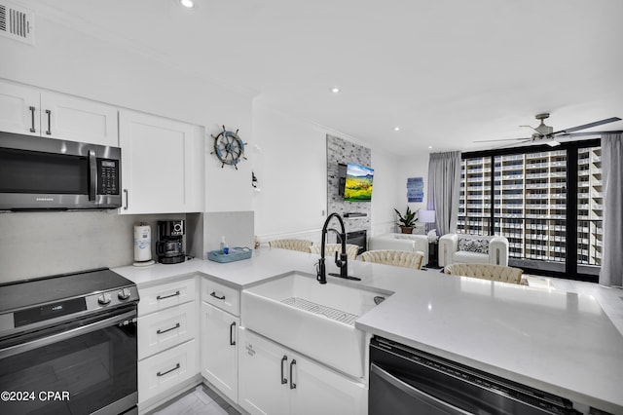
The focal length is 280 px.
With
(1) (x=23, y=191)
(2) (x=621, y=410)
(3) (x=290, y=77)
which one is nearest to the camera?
(2) (x=621, y=410)

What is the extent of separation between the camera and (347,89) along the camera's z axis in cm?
285

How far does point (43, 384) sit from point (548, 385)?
2102mm

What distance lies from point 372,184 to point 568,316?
4348 millimetres

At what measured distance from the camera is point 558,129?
14.2 feet

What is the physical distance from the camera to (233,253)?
241cm

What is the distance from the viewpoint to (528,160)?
19.1 ft

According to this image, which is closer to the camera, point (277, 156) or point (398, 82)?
point (398, 82)

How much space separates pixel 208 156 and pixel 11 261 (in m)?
1.43

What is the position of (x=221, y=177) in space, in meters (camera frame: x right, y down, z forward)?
(-0.83, -0.27, 2.57)

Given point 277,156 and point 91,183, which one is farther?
point 277,156

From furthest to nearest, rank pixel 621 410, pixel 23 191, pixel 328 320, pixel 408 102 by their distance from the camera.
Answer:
pixel 408 102 → pixel 23 191 → pixel 328 320 → pixel 621 410

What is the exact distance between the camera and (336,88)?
9.25 feet

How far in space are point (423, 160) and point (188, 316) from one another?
6.13 metres

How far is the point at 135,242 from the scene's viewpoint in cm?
216

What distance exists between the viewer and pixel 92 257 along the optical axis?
203 centimetres

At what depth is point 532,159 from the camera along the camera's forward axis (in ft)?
18.9

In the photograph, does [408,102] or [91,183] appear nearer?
[91,183]

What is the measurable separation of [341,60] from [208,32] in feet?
3.31

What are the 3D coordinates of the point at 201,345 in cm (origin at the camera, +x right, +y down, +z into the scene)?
(-82, 102, 206)

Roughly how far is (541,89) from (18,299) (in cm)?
439

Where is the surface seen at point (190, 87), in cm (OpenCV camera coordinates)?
(-101, -100, 232)

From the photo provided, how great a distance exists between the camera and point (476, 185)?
6301 millimetres
